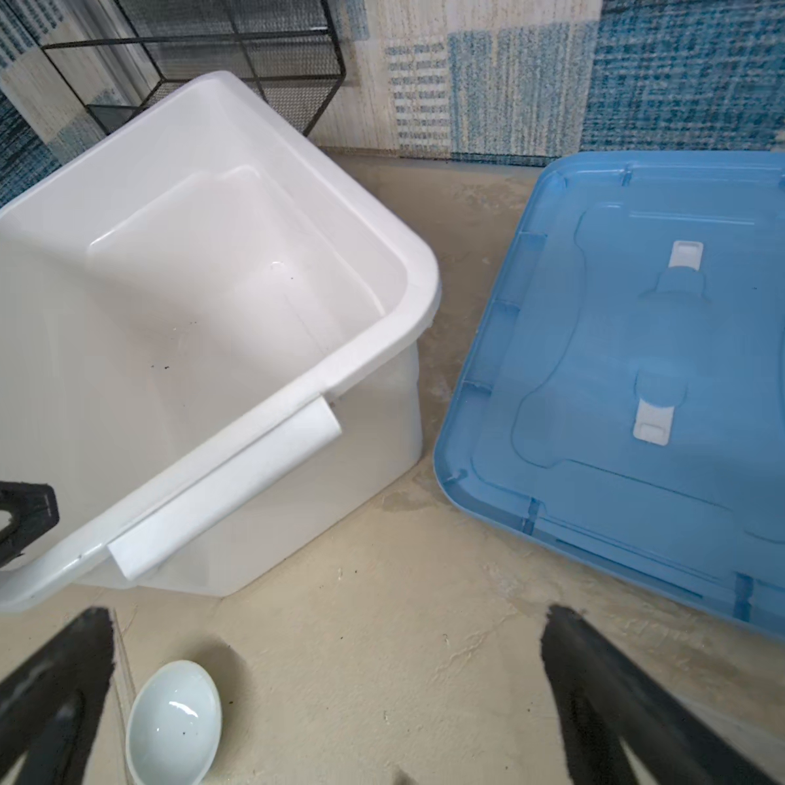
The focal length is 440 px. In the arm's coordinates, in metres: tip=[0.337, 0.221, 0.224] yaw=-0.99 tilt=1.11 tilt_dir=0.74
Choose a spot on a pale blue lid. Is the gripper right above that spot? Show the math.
Pale blue lid: pixel (699, 420)
Where the gripper would land: (435, 691)
Error right in the image ≈ 0.184 m
Error up in the image ≈ 0.128 m
Image right, in the arm's axes = (cos(yaw), sin(yaw)) = (cos(-0.99), sin(-0.99)) = (0.549, -0.836)
Image up, in the arm's axes = (-sin(yaw), cos(yaw)) = (0.836, 0.549)
Move = error right × image right + error up × image up = 0.184 × (0.549, -0.836) + 0.128 × (0.836, 0.549) = (0.208, -0.084) m
Goal = tip + move = (0.337, 0.221) + (0.208, -0.084) = (0.545, 0.137) m
Distance to move = √(0.208² + (-0.084)²) = 0.224 m
Lined up (within 0.02 m)? 0.224 ≥ 0.02, so no
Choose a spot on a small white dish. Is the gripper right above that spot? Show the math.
Small white dish: pixel (176, 712)
Where the gripper would land: (435, 691)
Error right in the image ≈ -0.167 m
Error up in the image ≈ -0.007 m
Image right, in the arm's axes = (cos(yaw), sin(yaw)) = (cos(-0.99), sin(-0.99)) = (0.549, -0.836)
Image up, in the arm's axes = (-sin(yaw), cos(yaw)) = (0.836, 0.549)
Move = error right × image right + error up × image up = -0.167 × (0.549, -0.836) + (-0.007) × (0.836, 0.549) = (-0.098, 0.136) m
Goal = tip + move = (0.337, 0.221) + (-0.098, 0.136) = (0.239, 0.357) m
Distance to move = √((-0.098)² + 0.136²) = 0.168 m
Lined up (within 0.02 m)? 0.168 ≥ 0.02, so no
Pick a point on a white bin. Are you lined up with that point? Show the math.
White bin: pixel (207, 296)
Where the gripper would land: (435, 691)
Error right in the image ≈ -0.181 m
Error up in the image ≈ 0.324 m
Image right, in the arm's axes = (cos(yaw), sin(yaw)) = (cos(-0.99), sin(-0.99)) = (0.549, -0.836)
Image up, in the arm's axes = (-sin(yaw), cos(yaw)) = (0.836, 0.549)
Move = error right × image right + error up × image up = -0.181 × (0.549, -0.836) + 0.324 × (0.836, 0.549) = (0.171, 0.329) m
Goal = tip + move = (0.337, 0.221) + (0.171, 0.329) = (0.508, 0.550) m
Distance to move = √(0.171² + 0.329²) = 0.371 m
Lined up (within 0.02 m)? 0.371 ≥ 0.02, so no
